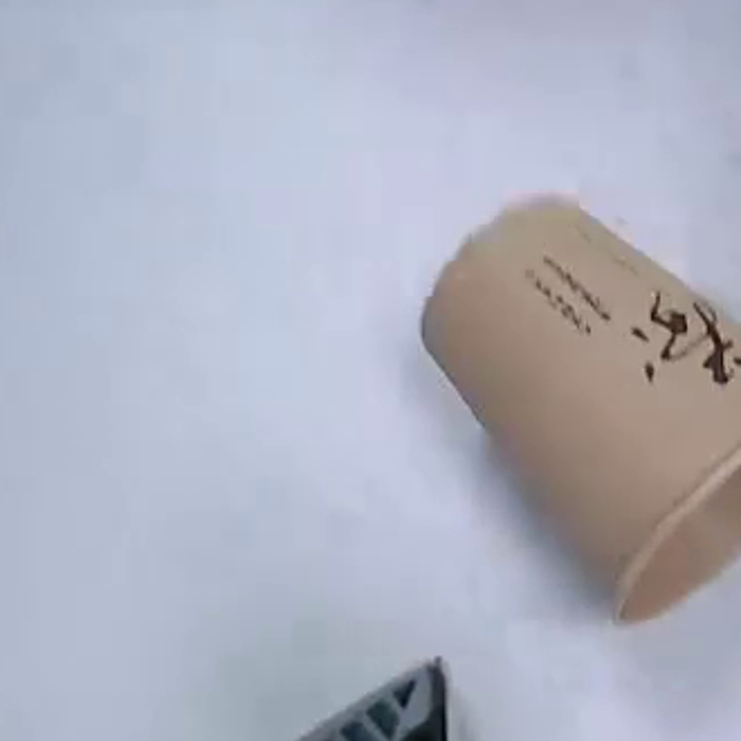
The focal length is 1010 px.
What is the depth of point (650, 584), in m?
0.25
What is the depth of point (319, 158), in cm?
31.3
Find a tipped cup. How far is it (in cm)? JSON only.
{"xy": [632, 412], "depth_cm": 21.0}
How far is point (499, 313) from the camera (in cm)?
23.5
